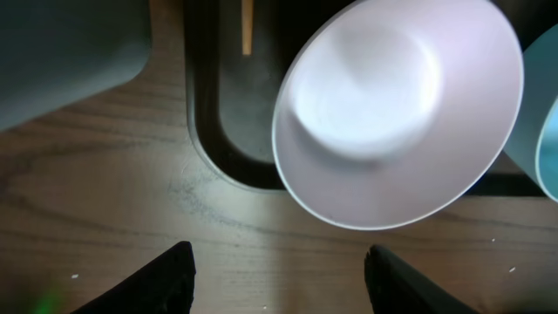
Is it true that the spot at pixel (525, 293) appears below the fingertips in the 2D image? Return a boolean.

true

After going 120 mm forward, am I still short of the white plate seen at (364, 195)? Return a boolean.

false

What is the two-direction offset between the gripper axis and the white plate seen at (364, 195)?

right 5.2 cm, down 2.5 cm

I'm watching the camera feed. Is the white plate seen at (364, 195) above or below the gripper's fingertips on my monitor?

above

